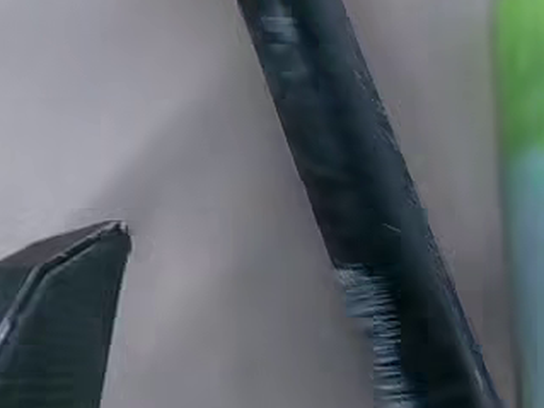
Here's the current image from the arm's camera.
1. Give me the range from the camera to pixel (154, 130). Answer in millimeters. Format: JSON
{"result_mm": 126}
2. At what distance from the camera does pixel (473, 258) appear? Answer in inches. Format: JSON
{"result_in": 4.8}
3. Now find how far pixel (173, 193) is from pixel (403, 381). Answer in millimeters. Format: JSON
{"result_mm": 52}
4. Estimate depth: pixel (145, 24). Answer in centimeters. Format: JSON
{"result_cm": 12.9}
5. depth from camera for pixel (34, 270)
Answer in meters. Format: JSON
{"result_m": 0.075}
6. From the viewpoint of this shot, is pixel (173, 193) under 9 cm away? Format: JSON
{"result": false}
